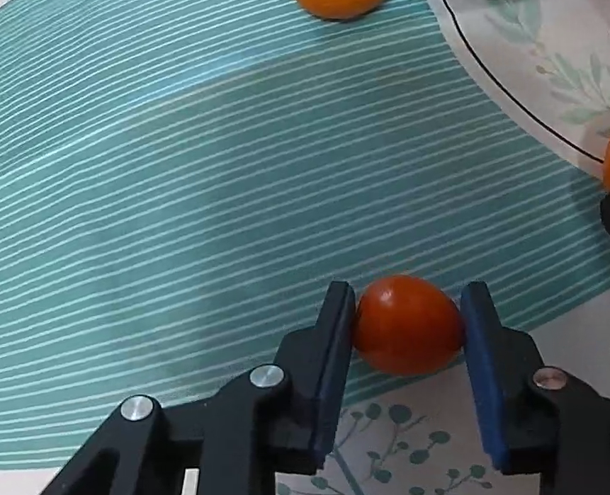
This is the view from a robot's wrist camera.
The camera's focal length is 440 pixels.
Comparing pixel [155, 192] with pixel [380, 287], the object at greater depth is pixel [155, 192].
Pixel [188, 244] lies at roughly 14.3 centimetres from the camera.
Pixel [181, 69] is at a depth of 15.5 centimetres.
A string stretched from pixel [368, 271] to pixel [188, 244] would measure 6.0 centimetres.
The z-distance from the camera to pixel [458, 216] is 13.5 centimetres.
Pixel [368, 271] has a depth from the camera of 13.6 centimetres.
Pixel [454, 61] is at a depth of 14.4 centimetres.
